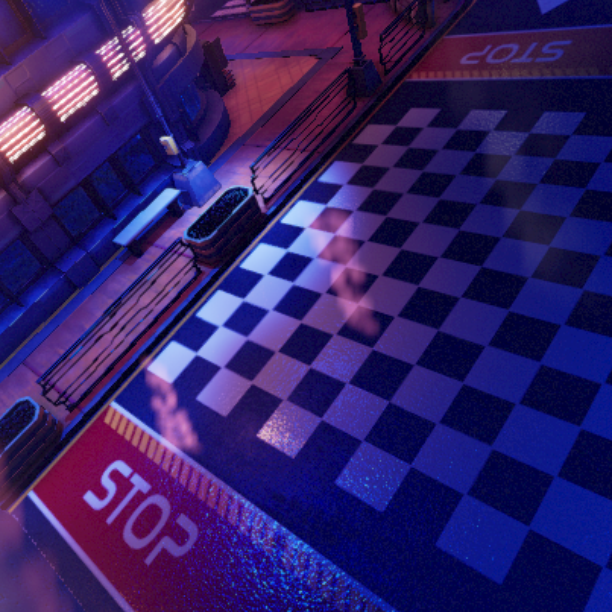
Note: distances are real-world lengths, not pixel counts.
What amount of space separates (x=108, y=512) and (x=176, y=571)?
206 cm

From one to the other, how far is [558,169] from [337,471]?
8.56m

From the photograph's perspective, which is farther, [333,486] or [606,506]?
[333,486]

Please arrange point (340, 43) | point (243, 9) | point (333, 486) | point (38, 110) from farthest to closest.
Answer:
point (243, 9), point (340, 43), point (38, 110), point (333, 486)

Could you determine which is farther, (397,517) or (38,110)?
(38,110)

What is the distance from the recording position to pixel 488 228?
11394 millimetres

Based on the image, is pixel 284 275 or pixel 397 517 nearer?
pixel 397 517

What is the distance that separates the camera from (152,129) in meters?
15.2

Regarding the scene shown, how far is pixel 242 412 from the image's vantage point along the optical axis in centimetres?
971

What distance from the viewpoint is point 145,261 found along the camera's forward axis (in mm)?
13957

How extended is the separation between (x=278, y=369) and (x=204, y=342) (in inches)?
87.3

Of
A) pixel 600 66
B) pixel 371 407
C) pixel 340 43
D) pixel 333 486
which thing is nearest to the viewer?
pixel 333 486

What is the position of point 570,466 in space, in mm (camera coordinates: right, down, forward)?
(3850, 2424, 7594)

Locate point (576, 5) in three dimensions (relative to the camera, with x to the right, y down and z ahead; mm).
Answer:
(7982, -8977, 16815)

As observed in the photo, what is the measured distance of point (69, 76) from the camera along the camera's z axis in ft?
38.5

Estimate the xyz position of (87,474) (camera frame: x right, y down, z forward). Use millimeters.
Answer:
(-4686, 3612, 9599)

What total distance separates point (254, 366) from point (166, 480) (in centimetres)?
299

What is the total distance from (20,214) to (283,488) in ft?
31.9

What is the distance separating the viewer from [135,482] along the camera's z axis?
918 cm

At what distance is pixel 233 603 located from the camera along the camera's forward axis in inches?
285

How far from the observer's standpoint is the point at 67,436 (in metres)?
10.3

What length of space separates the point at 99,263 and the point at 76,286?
3.35 ft

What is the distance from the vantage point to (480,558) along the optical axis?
23.0 ft
